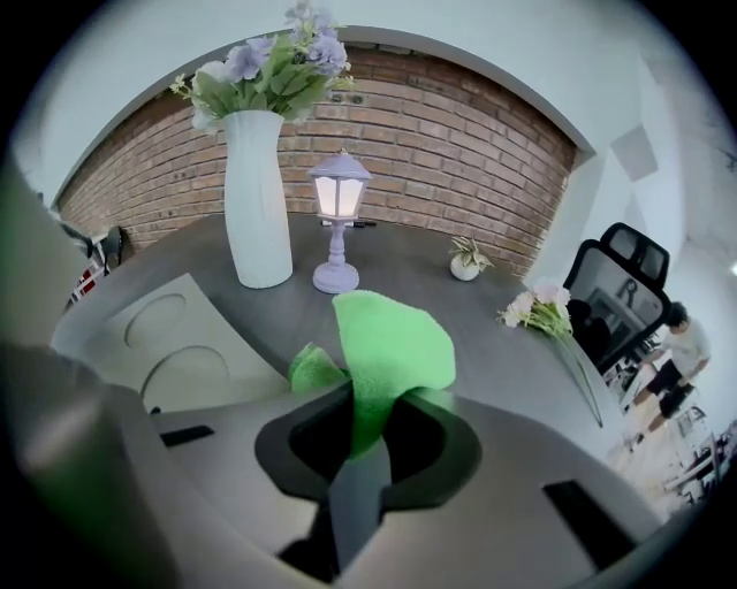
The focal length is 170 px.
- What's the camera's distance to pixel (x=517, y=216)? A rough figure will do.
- Around 64 centimeters.
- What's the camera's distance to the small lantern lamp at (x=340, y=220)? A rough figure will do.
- Around 21 centimeters.
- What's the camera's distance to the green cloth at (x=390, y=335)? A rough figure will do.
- Around 10 centimeters.
